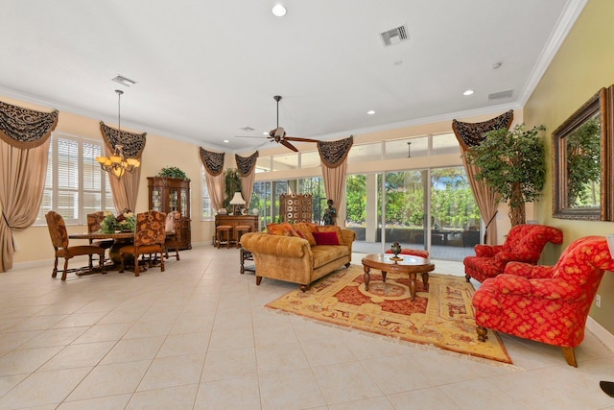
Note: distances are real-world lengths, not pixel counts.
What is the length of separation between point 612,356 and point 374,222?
5075 millimetres

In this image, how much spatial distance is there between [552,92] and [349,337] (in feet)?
13.8

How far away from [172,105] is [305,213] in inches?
163

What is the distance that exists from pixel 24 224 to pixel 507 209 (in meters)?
9.35

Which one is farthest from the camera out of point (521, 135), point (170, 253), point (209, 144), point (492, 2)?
point (209, 144)

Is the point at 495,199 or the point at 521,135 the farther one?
the point at 495,199

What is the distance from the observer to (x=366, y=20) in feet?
9.64

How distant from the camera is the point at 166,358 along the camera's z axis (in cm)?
205

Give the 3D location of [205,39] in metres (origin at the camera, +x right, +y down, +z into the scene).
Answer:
(-1.28, -2.08, 3.26)

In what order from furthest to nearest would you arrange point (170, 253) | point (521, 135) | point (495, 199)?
point (170, 253)
point (495, 199)
point (521, 135)

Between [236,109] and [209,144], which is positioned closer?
[236,109]

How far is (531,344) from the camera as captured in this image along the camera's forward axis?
7.44 ft

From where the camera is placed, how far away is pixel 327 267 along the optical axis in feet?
13.7

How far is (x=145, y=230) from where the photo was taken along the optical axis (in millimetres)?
4508

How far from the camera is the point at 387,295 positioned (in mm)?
3475

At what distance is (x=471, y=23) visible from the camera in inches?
116

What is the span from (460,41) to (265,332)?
4114 millimetres

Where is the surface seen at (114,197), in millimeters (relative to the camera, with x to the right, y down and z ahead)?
(-4483, -179, 6023)

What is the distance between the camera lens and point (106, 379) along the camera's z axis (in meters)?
1.80

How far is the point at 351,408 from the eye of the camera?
5.11 ft

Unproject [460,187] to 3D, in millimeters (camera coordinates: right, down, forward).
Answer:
(3400, -381, 5707)

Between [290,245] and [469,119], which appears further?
[469,119]

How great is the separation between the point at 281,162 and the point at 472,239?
218 inches
